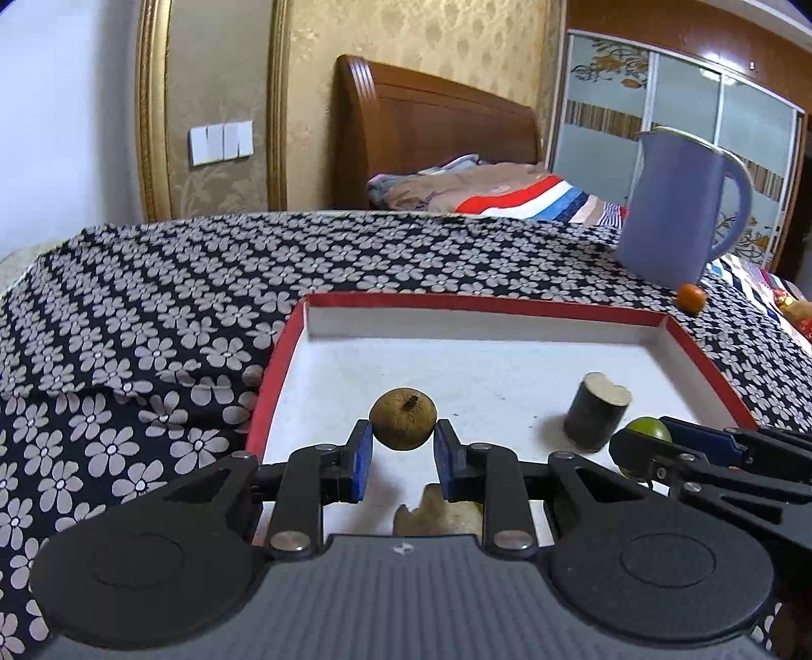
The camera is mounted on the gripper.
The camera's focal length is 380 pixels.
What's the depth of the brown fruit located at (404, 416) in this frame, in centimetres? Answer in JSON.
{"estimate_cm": 15.5}
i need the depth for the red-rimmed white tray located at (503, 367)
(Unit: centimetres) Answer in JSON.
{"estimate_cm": 26.2}
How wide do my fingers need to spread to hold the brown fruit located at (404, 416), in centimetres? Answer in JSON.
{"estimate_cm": 2.7}
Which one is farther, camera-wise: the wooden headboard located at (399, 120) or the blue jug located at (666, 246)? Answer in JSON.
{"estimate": "wooden headboard"}
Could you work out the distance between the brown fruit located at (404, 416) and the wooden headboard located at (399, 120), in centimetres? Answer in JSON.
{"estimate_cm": 128.2}
